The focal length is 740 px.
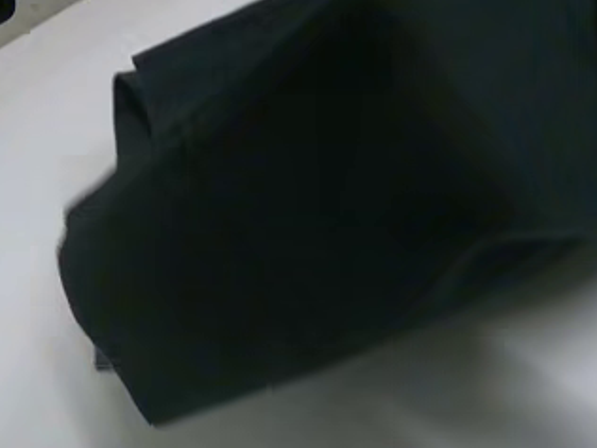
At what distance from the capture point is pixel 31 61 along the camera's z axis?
1.834 ft

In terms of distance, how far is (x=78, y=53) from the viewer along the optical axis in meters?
0.54

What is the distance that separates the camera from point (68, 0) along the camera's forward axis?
63.5cm

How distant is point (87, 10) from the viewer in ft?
2.01
